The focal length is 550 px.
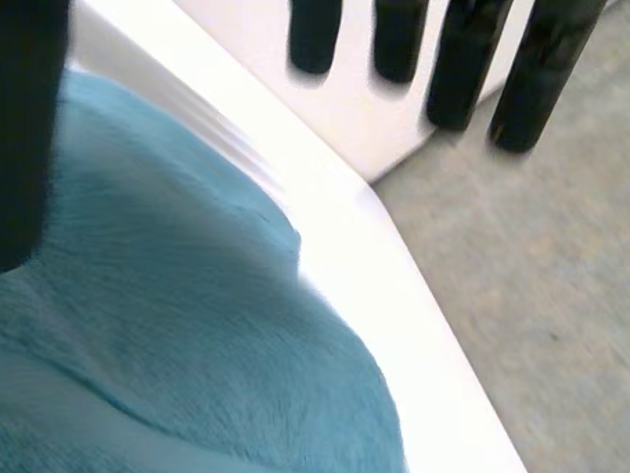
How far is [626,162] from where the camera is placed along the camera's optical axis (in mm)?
657

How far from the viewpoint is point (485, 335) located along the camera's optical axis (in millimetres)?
667

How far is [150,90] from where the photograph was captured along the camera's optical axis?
15.01 inches

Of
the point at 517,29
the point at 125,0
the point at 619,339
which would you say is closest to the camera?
the point at 125,0

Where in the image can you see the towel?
[141, 397]

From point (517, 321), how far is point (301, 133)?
34.9 cm

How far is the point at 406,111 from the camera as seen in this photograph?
0.784 metres

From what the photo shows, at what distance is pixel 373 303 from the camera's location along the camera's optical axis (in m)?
0.503

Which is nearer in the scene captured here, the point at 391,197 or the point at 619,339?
the point at 619,339

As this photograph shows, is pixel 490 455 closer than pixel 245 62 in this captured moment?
Yes

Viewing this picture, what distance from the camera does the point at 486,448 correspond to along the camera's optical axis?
0.508 m

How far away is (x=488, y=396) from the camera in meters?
0.631

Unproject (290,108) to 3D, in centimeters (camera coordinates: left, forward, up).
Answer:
(3.3, 71.8, 16.8)

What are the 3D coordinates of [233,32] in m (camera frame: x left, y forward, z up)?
(0.094, 0.625, 0.235)

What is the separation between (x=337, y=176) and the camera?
70.6 centimetres

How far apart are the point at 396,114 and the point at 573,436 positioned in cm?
46.5

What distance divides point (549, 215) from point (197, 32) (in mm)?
472

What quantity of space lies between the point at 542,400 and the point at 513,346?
69 mm
